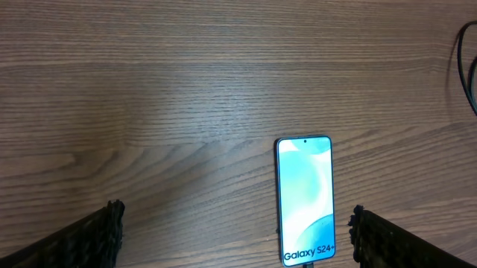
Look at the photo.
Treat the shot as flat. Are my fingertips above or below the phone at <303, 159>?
below

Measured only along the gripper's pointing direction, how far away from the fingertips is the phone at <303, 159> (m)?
0.18

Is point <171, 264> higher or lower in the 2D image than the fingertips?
lower

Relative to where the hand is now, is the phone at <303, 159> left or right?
right

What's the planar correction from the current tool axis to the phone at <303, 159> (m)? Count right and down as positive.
0.08, 0.09

